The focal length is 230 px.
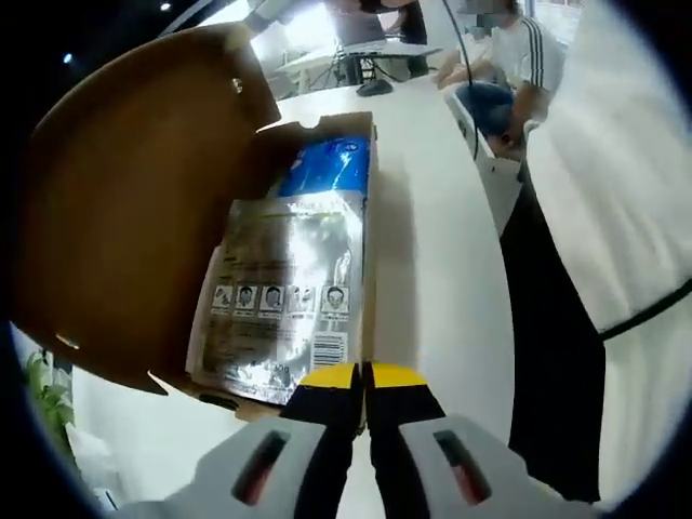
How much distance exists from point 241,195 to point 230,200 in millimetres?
19

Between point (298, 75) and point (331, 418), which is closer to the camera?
point (331, 418)

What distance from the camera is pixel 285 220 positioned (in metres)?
0.177

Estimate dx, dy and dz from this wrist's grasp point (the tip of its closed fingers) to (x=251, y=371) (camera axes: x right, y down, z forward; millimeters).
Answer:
(-67, 20, 2)

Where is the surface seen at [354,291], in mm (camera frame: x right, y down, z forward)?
(-2, 18, 145)

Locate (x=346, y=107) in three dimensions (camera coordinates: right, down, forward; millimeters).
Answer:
(-27, -370, 452)

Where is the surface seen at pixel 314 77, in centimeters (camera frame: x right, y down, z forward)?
(-41.8, -178.2, 162.2)

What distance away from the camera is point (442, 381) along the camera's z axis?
0.160 m

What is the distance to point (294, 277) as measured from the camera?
0.502 ft

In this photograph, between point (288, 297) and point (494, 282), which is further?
point (494, 282)

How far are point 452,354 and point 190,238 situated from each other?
0.812 feet

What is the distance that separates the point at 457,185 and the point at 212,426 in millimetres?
407

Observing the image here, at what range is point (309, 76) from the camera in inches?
63.52

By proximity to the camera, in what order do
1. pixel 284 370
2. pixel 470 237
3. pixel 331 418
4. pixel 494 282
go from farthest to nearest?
pixel 470 237 → pixel 494 282 → pixel 284 370 → pixel 331 418

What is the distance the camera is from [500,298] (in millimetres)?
183

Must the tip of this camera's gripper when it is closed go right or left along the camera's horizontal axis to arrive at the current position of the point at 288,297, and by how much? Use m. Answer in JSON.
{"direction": "left", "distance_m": 0.044}

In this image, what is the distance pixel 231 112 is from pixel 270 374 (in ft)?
0.898

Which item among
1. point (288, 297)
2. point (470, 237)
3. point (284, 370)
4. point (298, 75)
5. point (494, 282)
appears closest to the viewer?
point (284, 370)

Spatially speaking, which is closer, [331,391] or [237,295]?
[331,391]

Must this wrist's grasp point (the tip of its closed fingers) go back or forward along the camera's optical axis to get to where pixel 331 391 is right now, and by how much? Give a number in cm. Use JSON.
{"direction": "back", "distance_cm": 4.3}

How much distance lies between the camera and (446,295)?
0.197 metres

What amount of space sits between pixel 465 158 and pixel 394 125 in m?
0.154

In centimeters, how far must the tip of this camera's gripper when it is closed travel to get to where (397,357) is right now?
6.9

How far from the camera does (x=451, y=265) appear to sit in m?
0.211

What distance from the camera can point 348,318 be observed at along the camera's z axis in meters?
0.137

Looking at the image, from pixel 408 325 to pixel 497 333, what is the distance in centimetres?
8.4

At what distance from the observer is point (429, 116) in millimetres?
373
